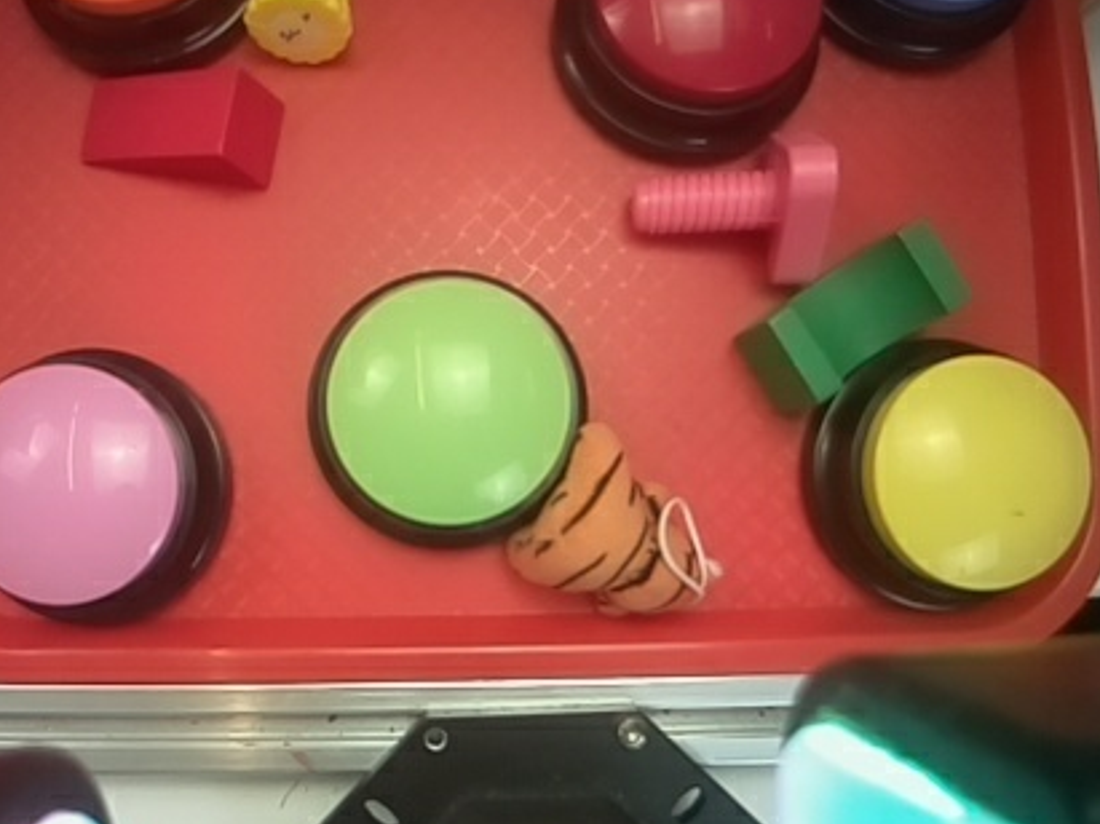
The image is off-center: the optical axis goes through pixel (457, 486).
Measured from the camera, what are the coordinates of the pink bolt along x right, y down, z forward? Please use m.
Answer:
[0.088, -0.087, 0.271]
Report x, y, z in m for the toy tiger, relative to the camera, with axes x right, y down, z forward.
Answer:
[0.043, 0.019, 0.257]
